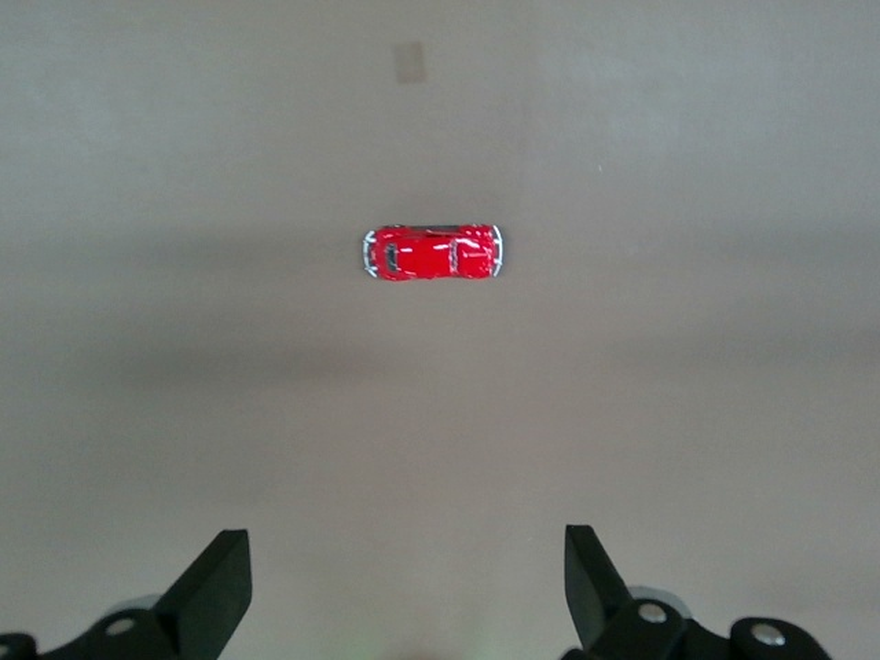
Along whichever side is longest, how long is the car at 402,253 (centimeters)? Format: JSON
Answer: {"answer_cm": 11.9}
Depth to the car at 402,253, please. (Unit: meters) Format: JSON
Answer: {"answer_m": 0.440}
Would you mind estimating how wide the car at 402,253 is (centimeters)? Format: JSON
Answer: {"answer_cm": 4.4}
